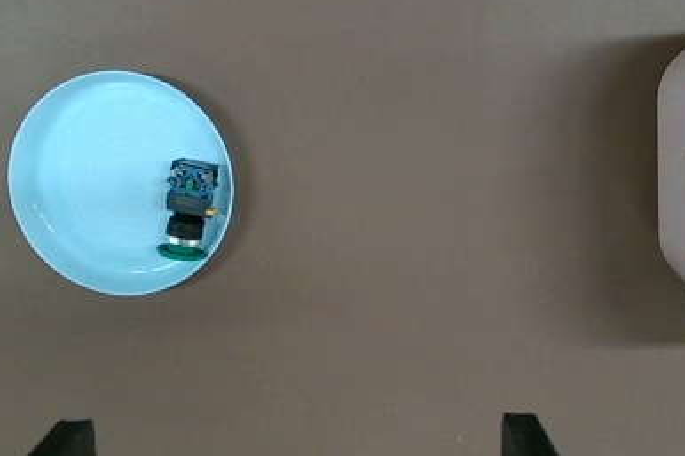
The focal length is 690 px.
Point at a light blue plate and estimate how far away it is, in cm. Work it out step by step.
Position in the image: (98, 144)
Edges: (120, 71), (120, 293)
Size in the image = 293 - 71 = 222 px
True size: about 18.3 cm
Depth = focal length * true size / size in the image = 690 * 18.3 / 222 = 56.9 cm
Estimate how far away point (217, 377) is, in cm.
59.8
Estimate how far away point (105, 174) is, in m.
0.573
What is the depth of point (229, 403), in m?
0.602
